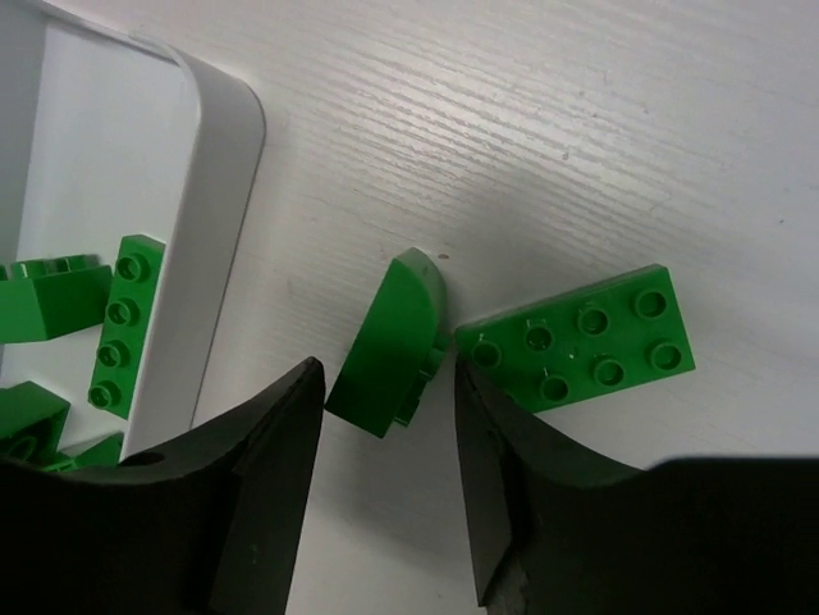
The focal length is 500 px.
If the frame stays fixed, which way must the picture move to put the small green studded plastic brick at [609, 336] in the centre, left or right? Answer in JSON.
Answer: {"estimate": "left"}
Relative to the small green studded plastic brick at [609, 336], is steering to the right a move away from or toward it? Answer in JSON.
Answer: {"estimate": "toward"}
